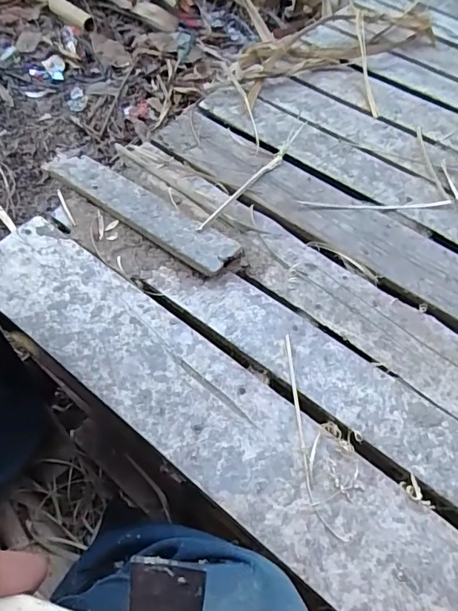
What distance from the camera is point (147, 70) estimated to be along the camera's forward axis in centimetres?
125.8

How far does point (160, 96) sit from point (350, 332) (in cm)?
94.6

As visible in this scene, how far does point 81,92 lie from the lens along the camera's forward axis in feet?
4.080

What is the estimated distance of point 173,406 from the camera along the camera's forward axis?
47.6 cm

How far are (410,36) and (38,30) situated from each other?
1054 mm

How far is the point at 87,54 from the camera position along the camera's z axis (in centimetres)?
128.5

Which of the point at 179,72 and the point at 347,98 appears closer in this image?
the point at 347,98

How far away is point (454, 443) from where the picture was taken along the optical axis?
17.98 inches

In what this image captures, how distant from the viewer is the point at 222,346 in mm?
530

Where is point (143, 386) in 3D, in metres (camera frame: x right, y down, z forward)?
(-0.087, 0.083, 0.488)

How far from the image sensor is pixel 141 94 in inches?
48.45

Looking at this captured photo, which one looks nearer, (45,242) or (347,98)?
(45,242)

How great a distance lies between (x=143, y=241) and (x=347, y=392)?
297 mm

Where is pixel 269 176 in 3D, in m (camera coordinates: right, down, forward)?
(0.056, -0.178, 0.658)

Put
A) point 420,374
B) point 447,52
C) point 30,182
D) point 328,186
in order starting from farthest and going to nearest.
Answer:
point 30,182
point 447,52
point 328,186
point 420,374

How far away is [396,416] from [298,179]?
343mm

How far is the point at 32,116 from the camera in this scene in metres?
1.199

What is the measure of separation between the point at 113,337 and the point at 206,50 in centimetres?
111.0

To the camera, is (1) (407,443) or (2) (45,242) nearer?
(1) (407,443)

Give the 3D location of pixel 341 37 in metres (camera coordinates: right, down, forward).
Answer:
(0.201, -0.479, 0.856)

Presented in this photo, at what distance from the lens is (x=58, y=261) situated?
1.876 feet

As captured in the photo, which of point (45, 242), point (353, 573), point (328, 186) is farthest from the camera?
point (328, 186)

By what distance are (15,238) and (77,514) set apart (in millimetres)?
422
